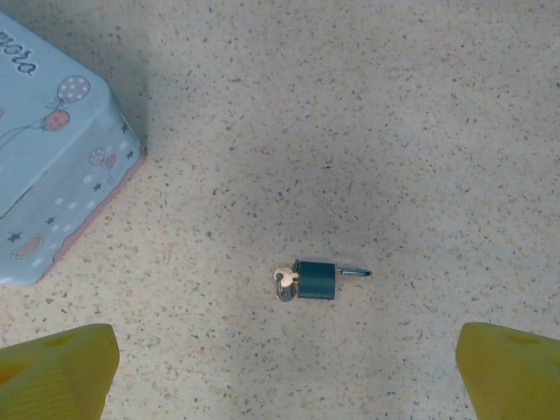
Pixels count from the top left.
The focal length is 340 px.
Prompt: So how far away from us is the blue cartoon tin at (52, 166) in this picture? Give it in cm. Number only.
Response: 17.0

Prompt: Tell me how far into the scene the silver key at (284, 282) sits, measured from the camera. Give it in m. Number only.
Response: 0.237

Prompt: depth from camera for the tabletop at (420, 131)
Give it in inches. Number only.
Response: 11.1

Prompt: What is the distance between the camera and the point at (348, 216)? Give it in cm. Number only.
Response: 25.5

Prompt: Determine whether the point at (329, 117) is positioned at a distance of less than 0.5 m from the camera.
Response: yes

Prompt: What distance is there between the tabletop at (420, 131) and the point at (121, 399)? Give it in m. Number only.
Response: 0.290

